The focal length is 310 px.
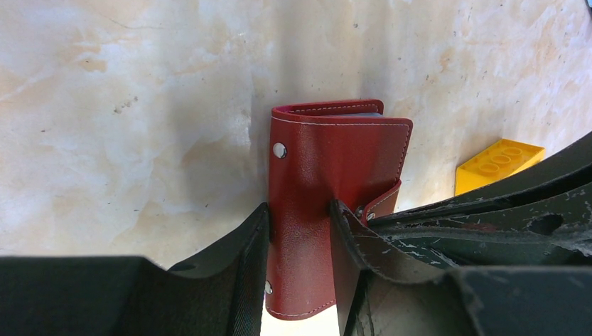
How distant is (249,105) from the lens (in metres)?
0.131

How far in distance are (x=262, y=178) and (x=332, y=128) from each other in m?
0.041

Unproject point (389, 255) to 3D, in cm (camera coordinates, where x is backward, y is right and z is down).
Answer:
(-8.1, 2.5, 2.3)

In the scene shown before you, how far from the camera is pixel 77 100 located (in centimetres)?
10.0

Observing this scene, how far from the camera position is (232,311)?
0.198 feet

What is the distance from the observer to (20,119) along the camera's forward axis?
0.311 ft

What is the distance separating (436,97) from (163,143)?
0.535 feet

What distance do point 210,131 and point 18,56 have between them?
0.200ft

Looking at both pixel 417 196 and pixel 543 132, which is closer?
pixel 417 196

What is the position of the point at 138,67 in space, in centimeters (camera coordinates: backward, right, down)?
(-10.6, -5.4, -3.5)

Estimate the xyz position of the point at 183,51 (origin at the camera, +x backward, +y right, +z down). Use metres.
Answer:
(-0.111, -0.041, -0.042)

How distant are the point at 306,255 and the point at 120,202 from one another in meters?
0.086

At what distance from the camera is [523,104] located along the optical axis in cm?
25.6

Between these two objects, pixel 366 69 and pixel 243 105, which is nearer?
pixel 243 105

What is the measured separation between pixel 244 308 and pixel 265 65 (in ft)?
0.312

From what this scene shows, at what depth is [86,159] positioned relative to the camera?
107 mm

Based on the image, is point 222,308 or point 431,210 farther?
point 431,210

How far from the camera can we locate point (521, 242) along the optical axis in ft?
0.327

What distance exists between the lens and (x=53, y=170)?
0.103 metres

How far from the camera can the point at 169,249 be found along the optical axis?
0.134 metres

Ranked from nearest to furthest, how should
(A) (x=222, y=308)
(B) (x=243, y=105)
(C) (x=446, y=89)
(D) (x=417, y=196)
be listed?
(A) (x=222, y=308) < (B) (x=243, y=105) < (C) (x=446, y=89) < (D) (x=417, y=196)

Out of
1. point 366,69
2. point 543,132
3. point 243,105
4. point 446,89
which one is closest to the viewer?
point 243,105

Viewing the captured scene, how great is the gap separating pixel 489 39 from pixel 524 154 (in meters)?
0.093
